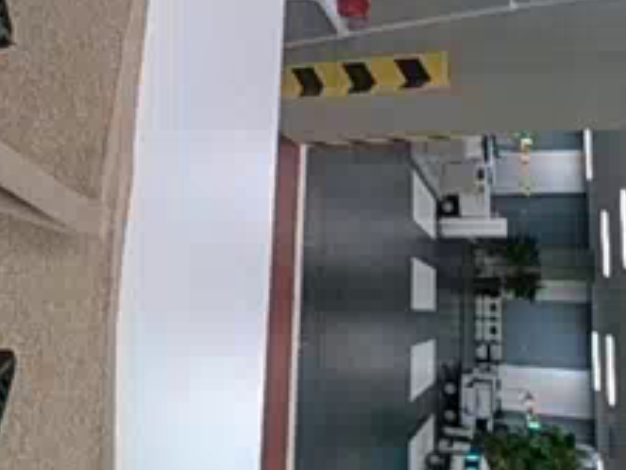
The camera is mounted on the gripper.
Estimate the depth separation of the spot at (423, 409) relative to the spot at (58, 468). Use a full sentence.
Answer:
Seen from the camera, the spot at (423, 409) lies further off than the spot at (58, 468) by about 6.751m.
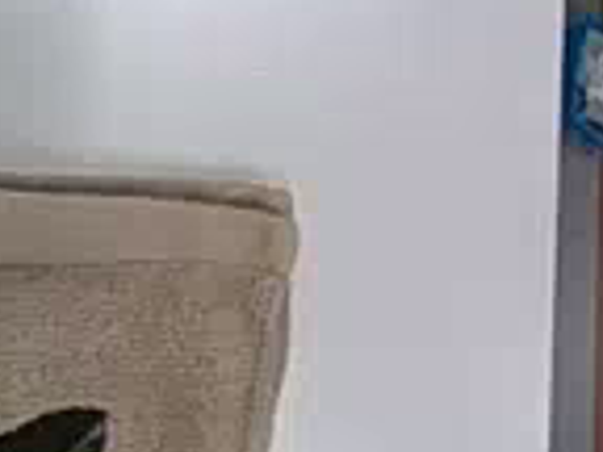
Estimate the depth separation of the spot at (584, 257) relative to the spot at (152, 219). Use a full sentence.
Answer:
Seen from the camera, the spot at (584, 257) lies further off than the spot at (152, 219) by about 1.831m.
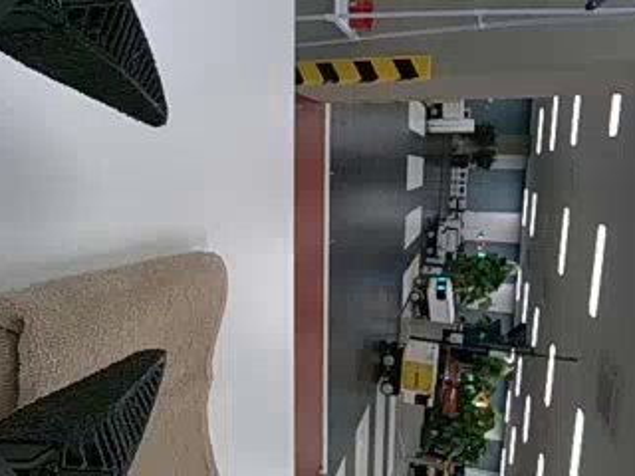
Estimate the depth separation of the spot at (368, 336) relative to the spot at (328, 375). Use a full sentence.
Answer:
Seen from the camera, the spot at (368, 336) lies further off than the spot at (328, 375) by about 1.147m.
